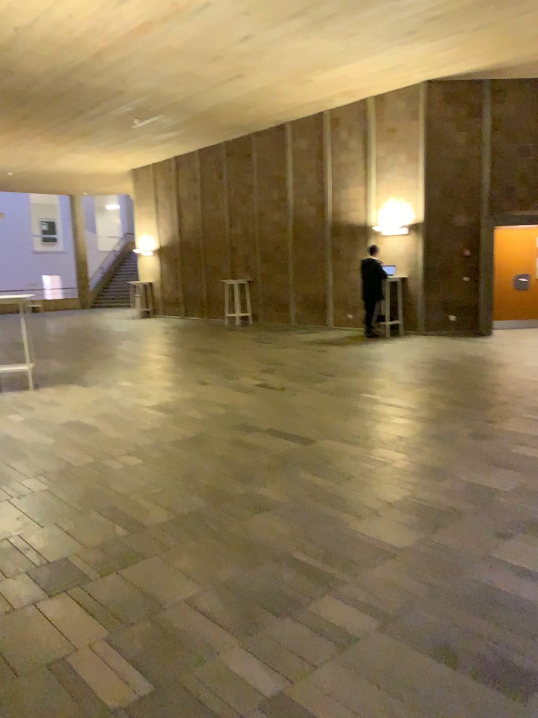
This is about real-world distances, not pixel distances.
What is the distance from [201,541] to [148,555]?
29 centimetres

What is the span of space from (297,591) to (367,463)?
1841mm

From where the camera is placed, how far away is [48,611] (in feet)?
8.41

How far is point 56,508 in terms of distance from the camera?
368cm

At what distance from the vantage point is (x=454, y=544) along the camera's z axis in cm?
306

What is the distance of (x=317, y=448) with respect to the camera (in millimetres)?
4734

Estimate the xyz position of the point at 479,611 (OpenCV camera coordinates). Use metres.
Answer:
(0.87, 1.07, 2.46)

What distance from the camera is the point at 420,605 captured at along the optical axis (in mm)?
2496

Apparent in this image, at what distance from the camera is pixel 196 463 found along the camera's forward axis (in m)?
4.48

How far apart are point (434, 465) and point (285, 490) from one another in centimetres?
114

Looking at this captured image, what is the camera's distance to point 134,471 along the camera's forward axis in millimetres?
4328

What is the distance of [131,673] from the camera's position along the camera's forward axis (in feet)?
6.97

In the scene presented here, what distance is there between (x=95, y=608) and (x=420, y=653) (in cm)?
136

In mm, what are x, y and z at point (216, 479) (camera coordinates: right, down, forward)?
(-357, 881, 4094)

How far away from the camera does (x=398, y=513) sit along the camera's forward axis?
3449 mm

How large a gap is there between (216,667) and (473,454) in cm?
290

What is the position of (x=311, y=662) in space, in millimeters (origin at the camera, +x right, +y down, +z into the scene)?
(155, 1115, 2143)
